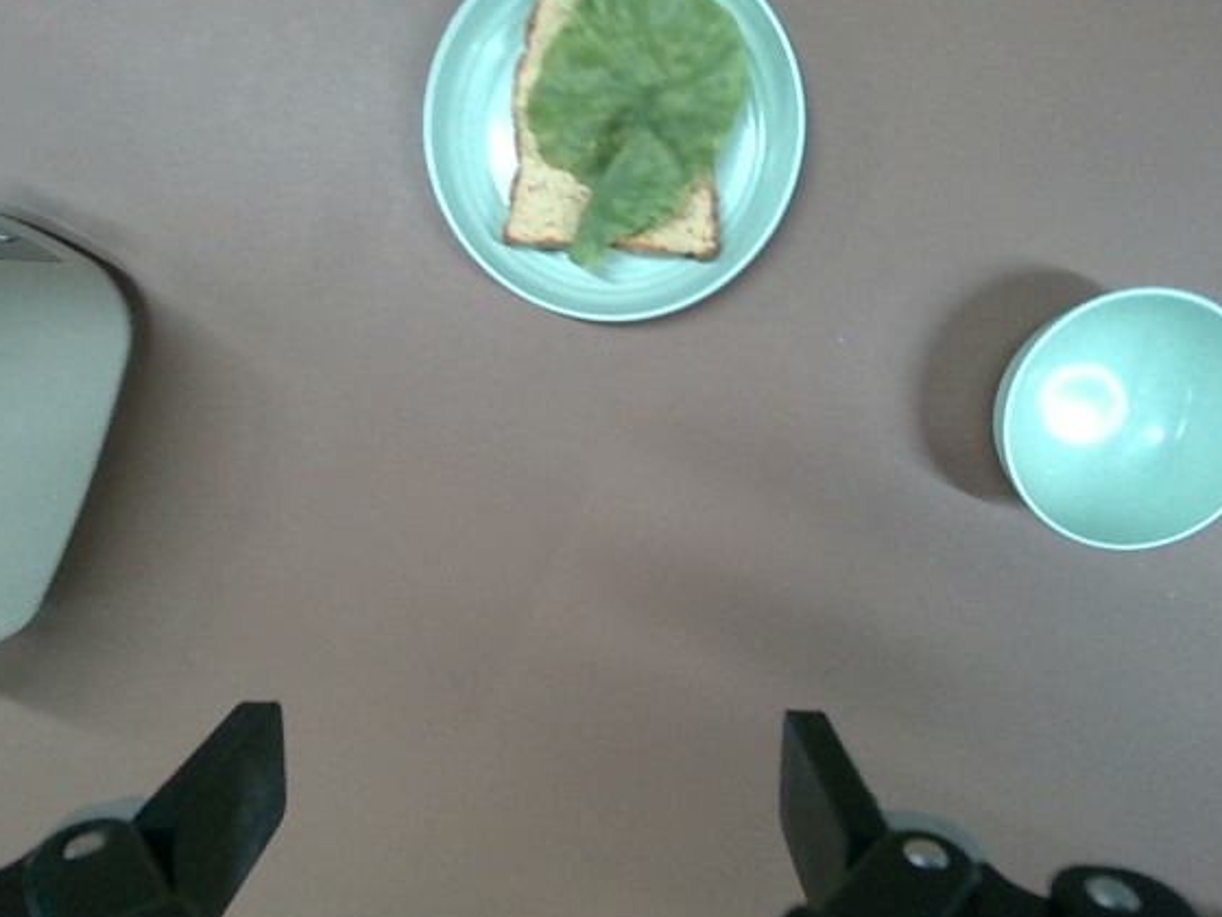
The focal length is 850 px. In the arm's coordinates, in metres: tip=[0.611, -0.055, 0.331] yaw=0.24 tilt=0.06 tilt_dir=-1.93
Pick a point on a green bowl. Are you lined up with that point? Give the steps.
Green bowl: pixel (1135, 405)
Going straight down, the gripper lands at: (588, 464)
Error right in the image ≈ 0.304 m
Error up in the image ≈ 0.033 m
Image right, in the arm's axes = (cos(yaw), sin(yaw)) = (cos(0.24), sin(0.24)) = (0.971, 0.238)
Image up, in the arm's axes = (-sin(yaw), cos(yaw)) = (-0.238, 0.971)
Move = error right × image right + error up × image up = 0.304 × (0.971, 0.238) + 0.033 × (-0.238, 0.971) = (0.287, 0.104) m
New position = tip + move = (0.611, -0.055) + (0.287, 0.104) = (0.898, 0.049) m
Length of the move = √(0.287² + 0.104²) = 0.305 m
Lined up (within 0.02 m)? 0.305 ≥ 0.02, so no
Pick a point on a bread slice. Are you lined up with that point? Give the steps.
Bread slice: pixel (548, 197)
Going straight down, the gripper lands at: (588, 464)
Error right in the image ≈ -0.018 m
Error up in the image ≈ 0.149 m
Image right, in the arm's axes = (cos(yaw), sin(yaw)) = (cos(0.24), sin(0.24)) = (0.971, 0.238)
Image up, in the arm's axes = (-sin(yaw), cos(yaw)) = (-0.238, 0.971)
Move = error right × image right + error up × image up = -0.018 × (0.971, 0.238) + 0.149 × (-0.238, 0.971) = (-0.053, 0.140) m
New position = tip + move = (0.611, -0.055) + (-0.053, 0.140) = (0.558, 0.085) m
Length of the move = √((-0.053)² + 0.140²) = 0.150 m
Lined up (within 0.02 m)? 0.150 ≥ 0.02, so no
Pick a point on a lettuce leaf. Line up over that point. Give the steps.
Lettuce leaf: pixel (640, 88)
Going straight down, the gripper lands at: (588, 464)
Error right in the image ≈ 0.031 m
Error up in the image ≈ 0.201 m
Image right, in the arm's axes = (cos(yaw), sin(yaw)) = (cos(0.24), sin(0.24)) = (0.971, 0.238)
Image up, in the arm's axes = (-sin(yaw), cos(yaw)) = (-0.238, 0.971)
Move = error right × image right + error up × image up = 0.031 × (0.971, 0.238) + 0.201 × (-0.238, 0.971) = (-0.018, 0.203) m
New position = tip + move = (0.611, -0.055) + (-0.018, 0.203) = (0.593, 0.148) m
Length of the move = √((-0.018)² + 0.203²) = 0.204 m
Lined up already (within 0.02 m)? 0.204 ≥ 0.02, so no
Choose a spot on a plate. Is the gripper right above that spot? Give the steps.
Plate: pixel (472, 151)
Going straight down, the gripper lands at: (588, 464)
Error right in the image ≈ -0.061 m
Error up in the image ≈ 0.177 m
Image right, in the arm's axes = (cos(yaw), sin(yaw)) = (cos(0.24), sin(0.24)) = (0.971, 0.238)
Image up, in the arm's axes = (-sin(yaw), cos(yaw)) = (-0.238, 0.971)
Move = error right × image right + error up × image up = -0.061 × (0.971, 0.238) + 0.177 × (-0.238, 0.971) = (-0.101, 0.157) m
New position = tip + move = (0.611, -0.055) + (-0.101, 0.157) = (0.510, 0.102) m
Length of the move = √((-0.101)² + 0.157²) = 0.187 m
Lined up (within 0.02 m)? 0.187 ≥ 0.02, so no
